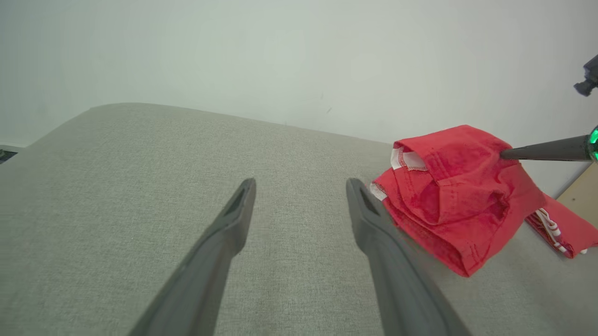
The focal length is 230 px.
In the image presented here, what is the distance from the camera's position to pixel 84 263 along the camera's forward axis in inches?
7.01

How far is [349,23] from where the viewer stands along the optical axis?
0.558 meters

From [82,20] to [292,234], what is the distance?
0.678 meters

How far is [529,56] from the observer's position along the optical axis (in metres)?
0.652

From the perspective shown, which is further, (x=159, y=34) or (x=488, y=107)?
(x=488, y=107)

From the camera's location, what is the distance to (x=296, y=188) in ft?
0.980

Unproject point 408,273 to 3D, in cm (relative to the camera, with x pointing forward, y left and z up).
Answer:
(6.2, -3.1, -3.1)

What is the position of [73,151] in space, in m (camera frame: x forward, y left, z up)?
(0.284, 0.288, 0.010)

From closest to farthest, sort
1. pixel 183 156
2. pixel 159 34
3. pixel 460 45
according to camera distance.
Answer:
pixel 183 156
pixel 159 34
pixel 460 45

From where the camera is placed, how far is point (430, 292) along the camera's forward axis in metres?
0.057

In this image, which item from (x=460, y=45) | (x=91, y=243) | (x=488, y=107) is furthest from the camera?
(x=488, y=107)

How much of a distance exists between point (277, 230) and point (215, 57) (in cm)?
49.9

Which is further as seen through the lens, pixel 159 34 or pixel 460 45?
pixel 460 45

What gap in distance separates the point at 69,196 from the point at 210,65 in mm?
447

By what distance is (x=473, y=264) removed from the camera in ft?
0.693

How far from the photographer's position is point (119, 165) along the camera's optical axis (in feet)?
0.901

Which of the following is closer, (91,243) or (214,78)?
(91,243)

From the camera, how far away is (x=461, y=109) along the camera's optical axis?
0.721 metres

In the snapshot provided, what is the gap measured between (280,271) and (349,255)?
76 millimetres

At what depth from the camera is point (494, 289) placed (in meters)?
0.251

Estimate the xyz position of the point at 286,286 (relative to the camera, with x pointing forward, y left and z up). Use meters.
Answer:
(0.201, 0.009, -0.113)

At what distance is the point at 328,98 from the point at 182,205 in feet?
1.689

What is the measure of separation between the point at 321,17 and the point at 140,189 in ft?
1.755
